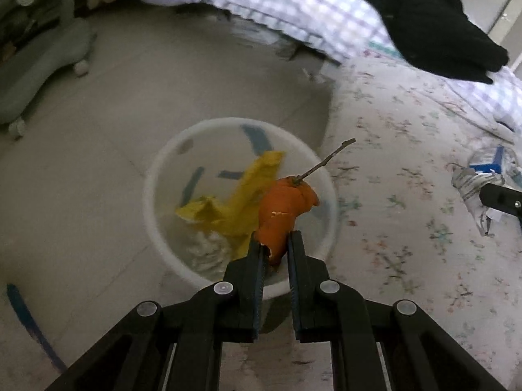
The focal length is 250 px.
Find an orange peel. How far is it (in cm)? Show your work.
Location: (285, 212)
Edges: (259, 205), (294, 228)
Size in pixels = sqrt((294 - 259)^2 + (228 - 205)^2) = 42 px
Physical size: about 2.2 cm
Depth = focal length * physical size / size in pixels = 250 * 2.2 / 42 = 13.1 cm
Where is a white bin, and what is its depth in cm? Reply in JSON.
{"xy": [154, 194], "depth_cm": 20.0}
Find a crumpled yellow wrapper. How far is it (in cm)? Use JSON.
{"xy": [240, 202], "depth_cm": 26.0}
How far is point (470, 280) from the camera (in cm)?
21.3
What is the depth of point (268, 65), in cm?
86.0
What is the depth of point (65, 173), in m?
0.463
